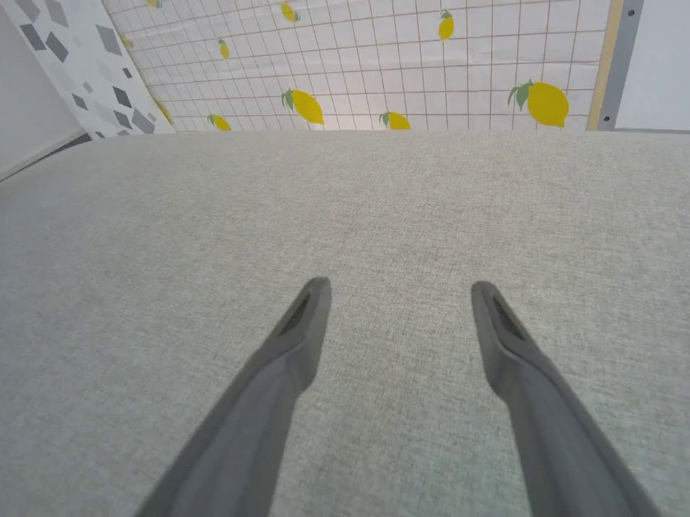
the gridded wall @ <430, 57> distance from lens:
73 centimeters
line length the gridded wall @ <430, 57> to the spot at <279, 295>:
73 centimeters
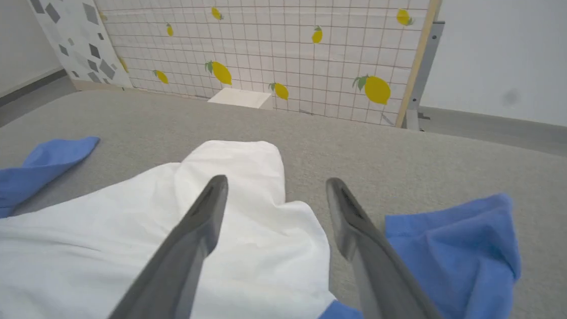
the blue sleeve @ <455, 253> distance from lens:
19 centimeters
line length the spot at <340, 235> to the white cloth @ <248, 222>:
16 centimeters
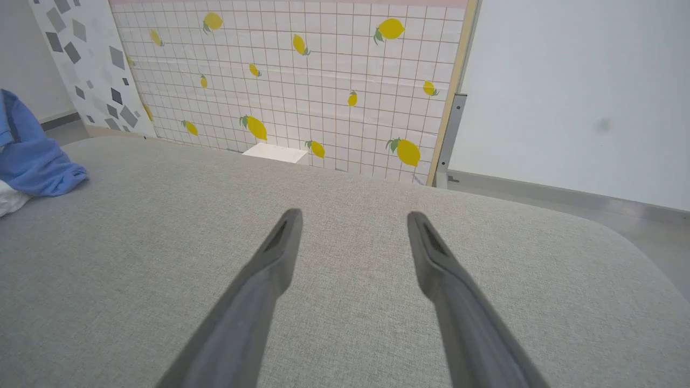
the spot at <118, 76> distance from lens:
112 centimeters
line length the spot at <573, 242> to the spot at <636, 303>:
9 centimeters
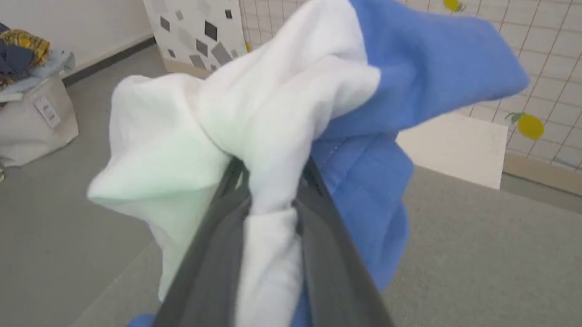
the white fabric bin @ <19, 128> distance from lens:
89 centimeters
line length the spot at <417, 279> to the white fabric bin @ <19, 128>:
120 centimeters
